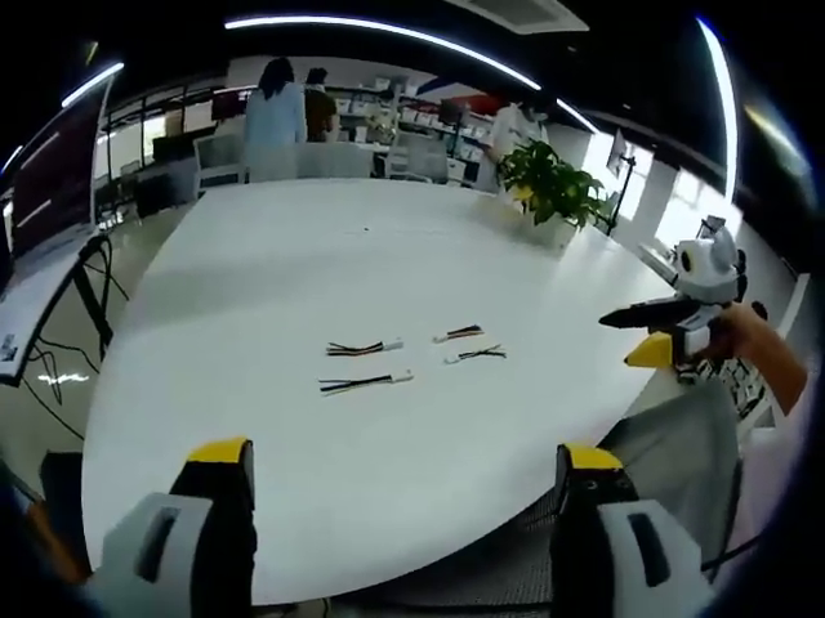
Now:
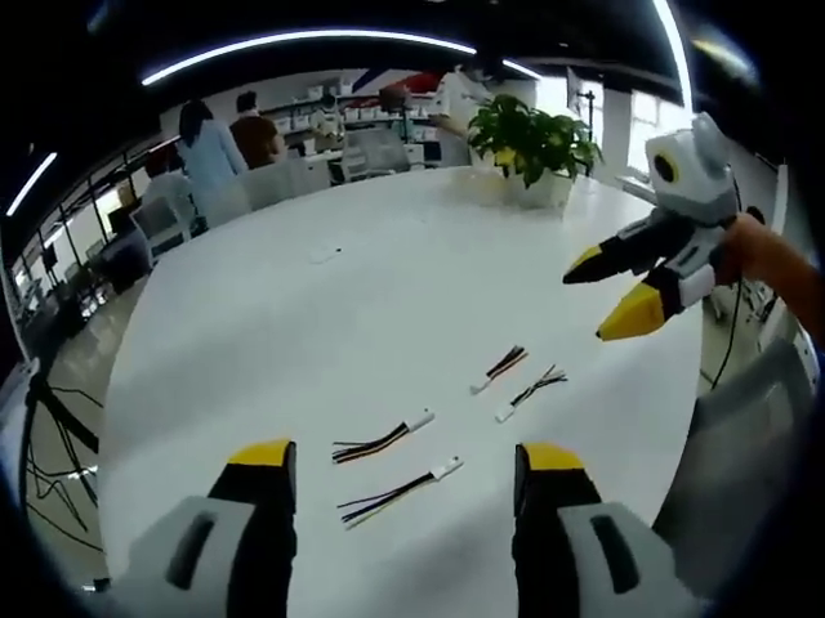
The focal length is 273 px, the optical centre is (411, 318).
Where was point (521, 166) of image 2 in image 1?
[535, 205]
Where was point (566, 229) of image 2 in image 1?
[559, 268]
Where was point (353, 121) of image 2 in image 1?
[408, 122]
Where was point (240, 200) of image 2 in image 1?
[289, 164]
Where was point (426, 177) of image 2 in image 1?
[456, 193]
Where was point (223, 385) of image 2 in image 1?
[255, 291]
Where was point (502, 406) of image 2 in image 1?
[452, 354]
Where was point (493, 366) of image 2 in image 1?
[453, 330]
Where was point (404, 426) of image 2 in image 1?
[380, 344]
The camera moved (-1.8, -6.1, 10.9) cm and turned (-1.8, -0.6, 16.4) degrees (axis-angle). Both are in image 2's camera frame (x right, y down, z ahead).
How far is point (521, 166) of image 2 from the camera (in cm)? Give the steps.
Match in image 1: (535, 205)
Lens distortion: too large to triangulate
Estimated depth: about 57.1 cm
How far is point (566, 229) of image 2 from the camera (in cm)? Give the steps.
Match in image 1: (559, 268)
Lens distortion: too large to triangulate
Estimated depth: about 55.2 cm
